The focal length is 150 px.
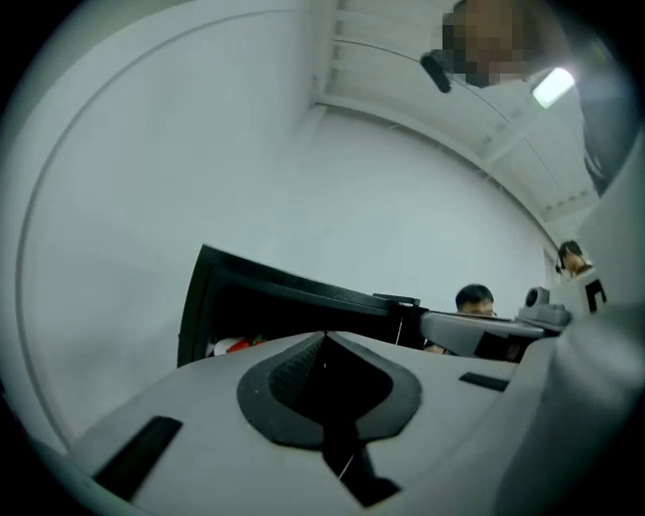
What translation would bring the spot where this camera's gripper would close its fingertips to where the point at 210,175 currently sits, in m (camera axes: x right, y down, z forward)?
(-0.461, -0.377, 0.368)

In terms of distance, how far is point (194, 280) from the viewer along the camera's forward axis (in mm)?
140

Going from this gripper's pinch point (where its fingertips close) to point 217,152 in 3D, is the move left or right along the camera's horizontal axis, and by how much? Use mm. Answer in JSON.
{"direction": "left", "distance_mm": 437}

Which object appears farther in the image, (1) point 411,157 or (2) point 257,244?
(1) point 411,157

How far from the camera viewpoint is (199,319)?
139mm

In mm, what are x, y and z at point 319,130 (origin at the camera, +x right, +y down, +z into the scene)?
(-37, -1134, 1128)

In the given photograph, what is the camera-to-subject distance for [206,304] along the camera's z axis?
14.5cm

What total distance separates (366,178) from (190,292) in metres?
1.24

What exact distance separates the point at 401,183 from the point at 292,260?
1.05 metres

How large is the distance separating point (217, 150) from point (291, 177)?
614 mm

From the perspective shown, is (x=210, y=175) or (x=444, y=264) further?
(x=444, y=264)

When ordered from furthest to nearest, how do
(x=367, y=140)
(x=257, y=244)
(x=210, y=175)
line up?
(x=367, y=140) > (x=257, y=244) > (x=210, y=175)

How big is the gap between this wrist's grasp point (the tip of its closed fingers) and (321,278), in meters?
0.86

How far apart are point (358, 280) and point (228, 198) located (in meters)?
0.88

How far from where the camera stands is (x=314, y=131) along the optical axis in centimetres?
111.3

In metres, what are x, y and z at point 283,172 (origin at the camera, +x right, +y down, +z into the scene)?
(-0.296, -0.618, 1.011)

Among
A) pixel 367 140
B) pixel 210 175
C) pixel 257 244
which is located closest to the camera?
pixel 210 175

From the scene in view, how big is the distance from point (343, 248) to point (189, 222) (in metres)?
0.83

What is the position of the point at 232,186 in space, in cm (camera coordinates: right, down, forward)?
(-44.2, -33.8, 62.9)

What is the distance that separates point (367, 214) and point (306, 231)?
1.465 ft

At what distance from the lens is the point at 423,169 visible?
1131mm

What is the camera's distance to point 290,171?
1.02 meters

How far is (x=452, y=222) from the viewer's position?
1.08 meters

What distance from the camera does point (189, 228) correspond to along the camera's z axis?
460mm

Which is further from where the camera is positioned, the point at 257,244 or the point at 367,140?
the point at 367,140

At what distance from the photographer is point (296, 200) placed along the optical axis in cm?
101.7

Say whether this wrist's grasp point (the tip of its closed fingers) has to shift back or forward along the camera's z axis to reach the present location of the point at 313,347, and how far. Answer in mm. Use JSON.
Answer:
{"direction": "back", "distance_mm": 19}
